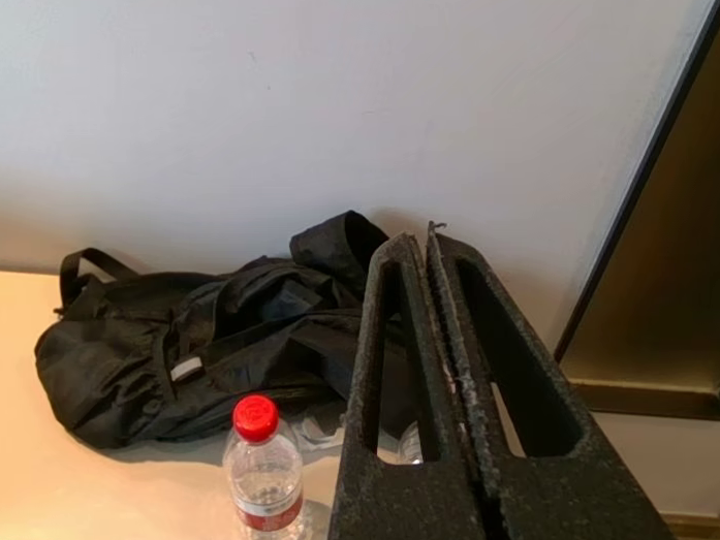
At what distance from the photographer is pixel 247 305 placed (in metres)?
0.726

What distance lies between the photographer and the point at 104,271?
82.6cm

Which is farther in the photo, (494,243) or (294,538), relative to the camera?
(494,243)

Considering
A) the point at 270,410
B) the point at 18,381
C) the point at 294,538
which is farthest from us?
the point at 18,381

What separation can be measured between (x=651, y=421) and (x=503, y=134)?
0.625 meters

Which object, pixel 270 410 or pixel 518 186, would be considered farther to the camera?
pixel 518 186

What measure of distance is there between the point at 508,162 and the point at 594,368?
438 millimetres

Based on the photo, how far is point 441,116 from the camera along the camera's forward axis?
0.658m

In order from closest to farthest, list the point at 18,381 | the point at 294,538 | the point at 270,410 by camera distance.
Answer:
the point at 270,410
the point at 294,538
the point at 18,381

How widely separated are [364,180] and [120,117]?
0.262 metres

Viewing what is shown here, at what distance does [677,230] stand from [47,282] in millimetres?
765

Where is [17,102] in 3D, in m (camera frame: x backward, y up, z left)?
(-0.679, 0.173, 0.354)

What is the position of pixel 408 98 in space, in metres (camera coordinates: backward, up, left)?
(-0.645, 0.163, -0.046)

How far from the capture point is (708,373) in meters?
0.990

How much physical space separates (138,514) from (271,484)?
0.211 m

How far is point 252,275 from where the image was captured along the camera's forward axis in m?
0.715

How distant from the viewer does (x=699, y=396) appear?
1023 mm

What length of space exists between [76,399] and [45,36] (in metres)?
0.352

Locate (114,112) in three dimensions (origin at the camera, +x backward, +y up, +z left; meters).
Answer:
(-0.680, 0.162, 0.252)

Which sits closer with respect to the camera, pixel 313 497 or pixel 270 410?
pixel 270 410

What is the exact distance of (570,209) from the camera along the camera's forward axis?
0.736 metres

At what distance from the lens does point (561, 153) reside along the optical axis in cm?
68.1

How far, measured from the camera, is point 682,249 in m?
0.789
